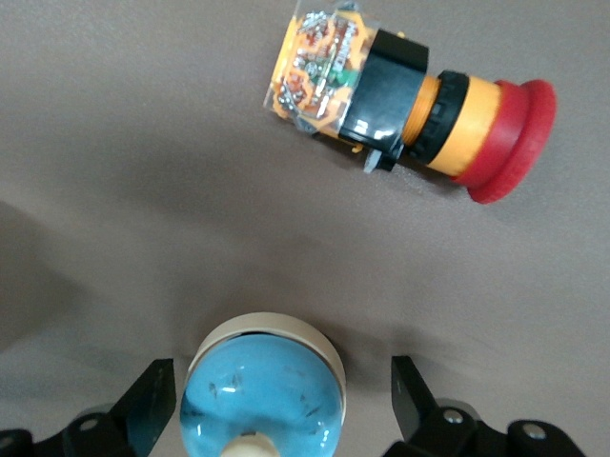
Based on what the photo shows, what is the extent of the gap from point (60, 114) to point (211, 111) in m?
0.055

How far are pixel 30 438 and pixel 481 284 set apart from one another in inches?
5.99

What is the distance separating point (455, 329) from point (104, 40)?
0.549 ft

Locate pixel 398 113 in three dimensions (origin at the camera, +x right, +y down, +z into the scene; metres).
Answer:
(0.025, -0.032, 0.101)

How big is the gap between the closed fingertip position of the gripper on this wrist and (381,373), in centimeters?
4.4

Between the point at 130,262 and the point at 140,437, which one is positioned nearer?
the point at 140,437

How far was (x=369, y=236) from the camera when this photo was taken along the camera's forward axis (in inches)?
5.44

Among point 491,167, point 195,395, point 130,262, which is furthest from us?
point 130,262

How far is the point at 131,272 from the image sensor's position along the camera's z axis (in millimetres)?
144

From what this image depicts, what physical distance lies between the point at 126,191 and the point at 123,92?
0.116 ft

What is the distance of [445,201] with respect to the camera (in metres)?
0.135

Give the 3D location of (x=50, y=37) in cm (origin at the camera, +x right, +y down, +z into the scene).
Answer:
(-8.9, -6.7, 12.7)

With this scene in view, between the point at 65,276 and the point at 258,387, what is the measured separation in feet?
0.298

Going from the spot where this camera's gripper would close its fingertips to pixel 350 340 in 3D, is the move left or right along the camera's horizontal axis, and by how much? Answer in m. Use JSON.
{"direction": "right", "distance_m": 0.028}

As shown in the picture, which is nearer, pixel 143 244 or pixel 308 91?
pixel 308 91

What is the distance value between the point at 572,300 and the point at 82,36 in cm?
20.4

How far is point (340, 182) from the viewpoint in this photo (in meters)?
0.134

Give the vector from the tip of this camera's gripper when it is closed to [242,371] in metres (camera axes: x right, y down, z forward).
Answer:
(-0.011, -0.013, -0.042)

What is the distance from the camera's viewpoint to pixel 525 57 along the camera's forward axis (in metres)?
0.124

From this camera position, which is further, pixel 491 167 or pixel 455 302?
pixel 455 302

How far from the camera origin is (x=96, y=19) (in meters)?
0.125

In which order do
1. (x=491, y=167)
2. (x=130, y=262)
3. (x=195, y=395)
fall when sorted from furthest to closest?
1. (x=130, y=262)
2. (x=195, y=395)
3. (x=491, y=167)

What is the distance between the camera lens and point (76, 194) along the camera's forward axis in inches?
5.45

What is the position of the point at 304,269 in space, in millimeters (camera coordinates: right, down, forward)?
(-1, 15, 142)

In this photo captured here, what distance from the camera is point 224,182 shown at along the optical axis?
136 millimetres

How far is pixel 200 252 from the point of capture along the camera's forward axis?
0.465 ft

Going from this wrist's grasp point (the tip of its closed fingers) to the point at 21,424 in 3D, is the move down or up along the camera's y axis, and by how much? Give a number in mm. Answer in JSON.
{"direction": "down", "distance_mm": 26}
